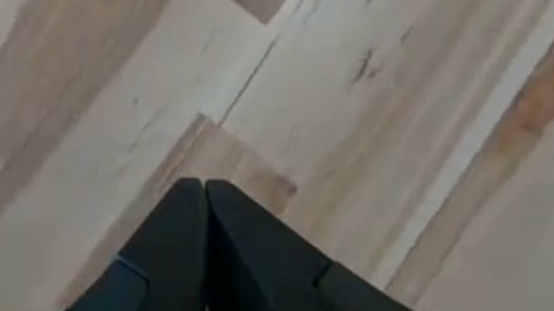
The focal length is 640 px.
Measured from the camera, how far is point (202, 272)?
0.244 ft

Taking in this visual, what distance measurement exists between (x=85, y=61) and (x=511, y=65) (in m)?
0.155

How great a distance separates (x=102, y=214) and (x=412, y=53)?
0.410 feet

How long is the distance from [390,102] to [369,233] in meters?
0.047

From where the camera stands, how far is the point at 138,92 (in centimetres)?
21.7

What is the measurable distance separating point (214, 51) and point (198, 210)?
0.462 feet

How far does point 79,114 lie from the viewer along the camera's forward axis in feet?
0.696

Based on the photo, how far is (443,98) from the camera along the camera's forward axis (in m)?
0.243

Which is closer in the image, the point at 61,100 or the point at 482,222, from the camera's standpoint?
the point at 61,100

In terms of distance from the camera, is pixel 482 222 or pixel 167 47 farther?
pixel 482 222

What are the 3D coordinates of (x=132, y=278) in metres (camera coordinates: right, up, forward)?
(-0.016, -0.013, 0.069)

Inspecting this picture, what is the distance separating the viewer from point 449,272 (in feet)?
0.789

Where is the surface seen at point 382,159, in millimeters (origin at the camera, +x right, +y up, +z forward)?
(36, -1, 237)

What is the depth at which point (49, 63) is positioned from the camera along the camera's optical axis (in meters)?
0.210

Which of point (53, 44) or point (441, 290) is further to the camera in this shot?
point (441, 290)

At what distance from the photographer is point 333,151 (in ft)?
0.763

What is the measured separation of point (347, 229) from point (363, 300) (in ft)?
0.536

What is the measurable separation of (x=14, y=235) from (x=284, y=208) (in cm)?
9.4

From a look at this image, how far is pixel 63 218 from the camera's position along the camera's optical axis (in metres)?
0.210

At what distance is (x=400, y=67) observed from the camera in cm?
24.0

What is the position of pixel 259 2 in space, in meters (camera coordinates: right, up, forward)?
(-0.007, 0.055, 0.229)
